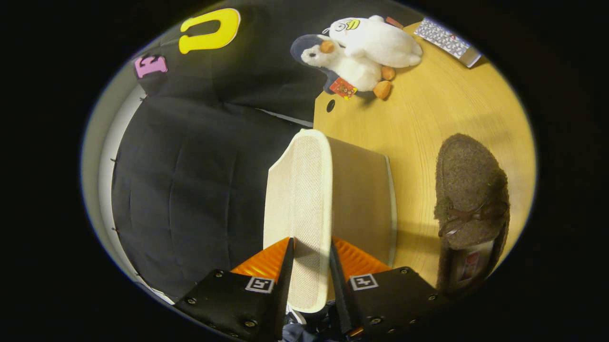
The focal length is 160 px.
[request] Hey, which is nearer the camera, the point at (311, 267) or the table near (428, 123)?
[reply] the point at (311, 267)
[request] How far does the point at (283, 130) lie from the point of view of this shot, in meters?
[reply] 0.924m
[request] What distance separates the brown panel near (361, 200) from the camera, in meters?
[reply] 0.189m
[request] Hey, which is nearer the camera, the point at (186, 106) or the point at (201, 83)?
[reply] the point at (201, 83)
